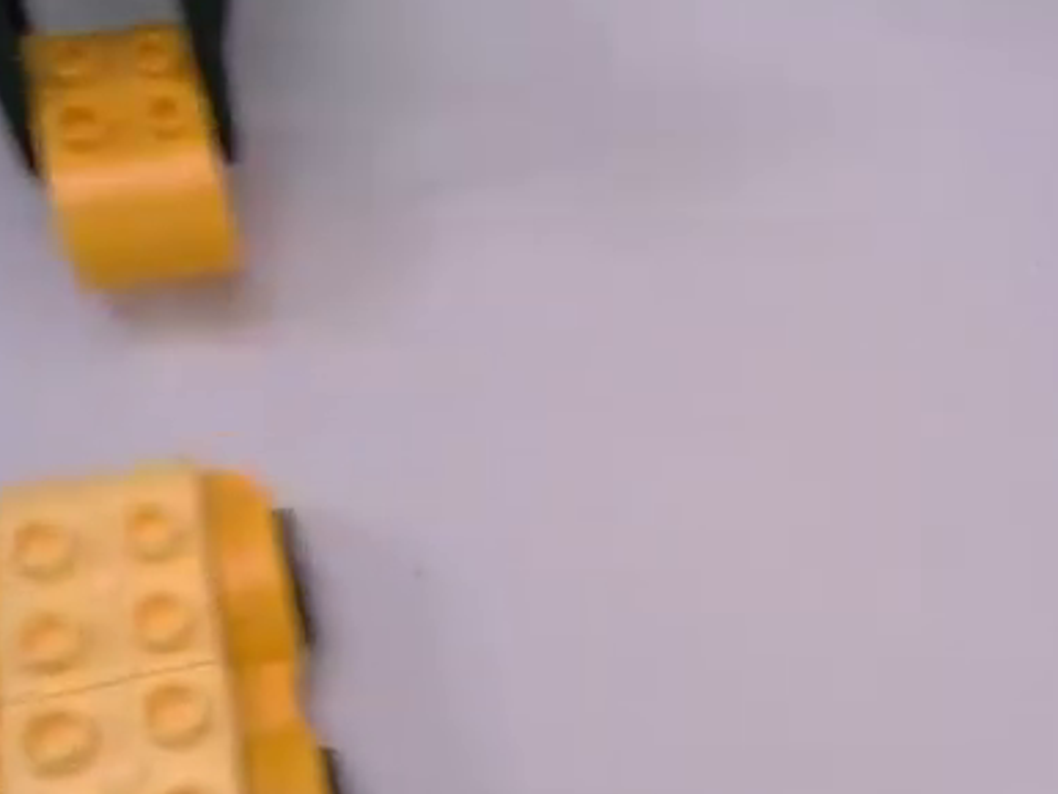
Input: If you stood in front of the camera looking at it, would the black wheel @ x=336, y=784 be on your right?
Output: yes
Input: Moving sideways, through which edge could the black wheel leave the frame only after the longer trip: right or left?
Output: right
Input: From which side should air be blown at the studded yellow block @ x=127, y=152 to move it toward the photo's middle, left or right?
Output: left
